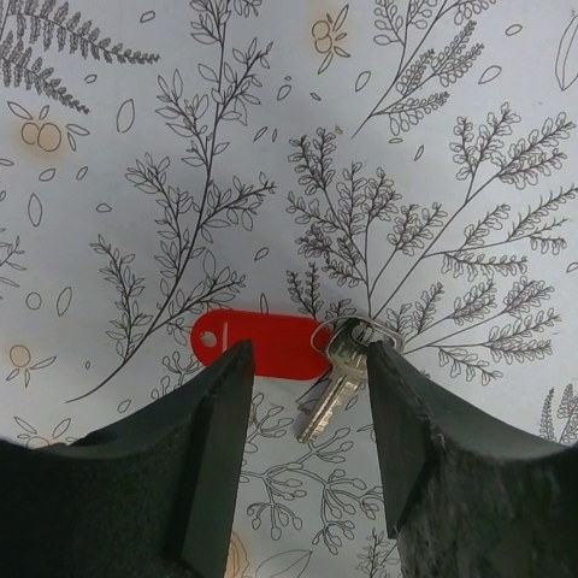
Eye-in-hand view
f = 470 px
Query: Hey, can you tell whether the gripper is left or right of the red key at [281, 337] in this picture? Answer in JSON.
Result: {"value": "right"}
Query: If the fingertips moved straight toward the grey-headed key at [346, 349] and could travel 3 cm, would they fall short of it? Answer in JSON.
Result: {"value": false}
